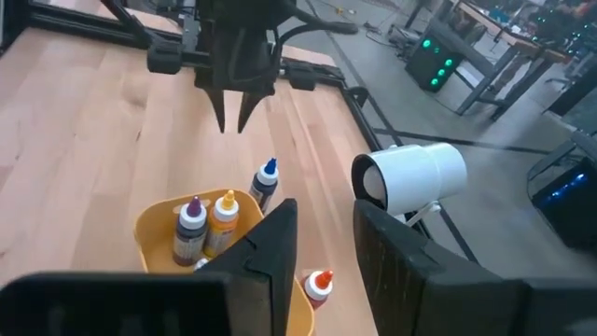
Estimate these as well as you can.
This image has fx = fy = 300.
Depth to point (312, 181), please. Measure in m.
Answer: 0.571 meters
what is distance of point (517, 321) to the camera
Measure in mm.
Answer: 38 millimeters
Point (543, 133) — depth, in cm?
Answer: 356.1 centimeters
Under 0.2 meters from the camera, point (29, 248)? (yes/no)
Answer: no
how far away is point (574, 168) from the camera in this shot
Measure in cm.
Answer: 221.5 centimeters
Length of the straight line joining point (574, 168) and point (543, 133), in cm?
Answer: 165.4 centimeters
